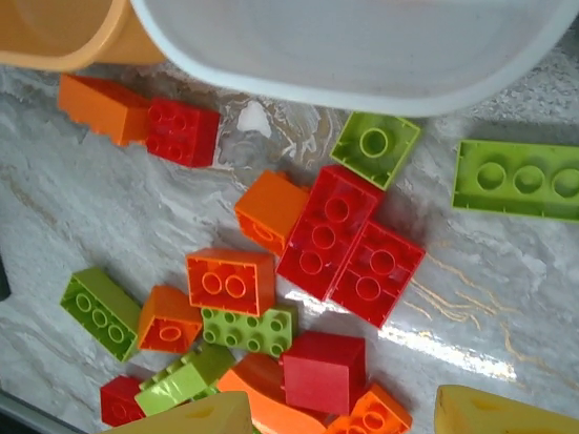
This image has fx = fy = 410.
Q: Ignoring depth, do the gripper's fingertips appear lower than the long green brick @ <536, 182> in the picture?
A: yes
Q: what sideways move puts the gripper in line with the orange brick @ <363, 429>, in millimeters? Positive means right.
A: +14
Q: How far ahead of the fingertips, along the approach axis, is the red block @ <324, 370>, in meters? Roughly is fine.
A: 0.10
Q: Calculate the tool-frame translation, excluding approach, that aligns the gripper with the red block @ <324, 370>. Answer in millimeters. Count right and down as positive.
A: -8, +77
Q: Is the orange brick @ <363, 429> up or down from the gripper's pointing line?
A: down
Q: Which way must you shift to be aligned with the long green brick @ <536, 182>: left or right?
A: right
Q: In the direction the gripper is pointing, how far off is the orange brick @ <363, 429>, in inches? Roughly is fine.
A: 4
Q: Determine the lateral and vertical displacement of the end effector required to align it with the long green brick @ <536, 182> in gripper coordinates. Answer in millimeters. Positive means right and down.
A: +87, -23
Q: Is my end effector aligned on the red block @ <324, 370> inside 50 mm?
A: no
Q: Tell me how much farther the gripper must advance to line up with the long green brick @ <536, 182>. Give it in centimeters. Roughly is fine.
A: 11
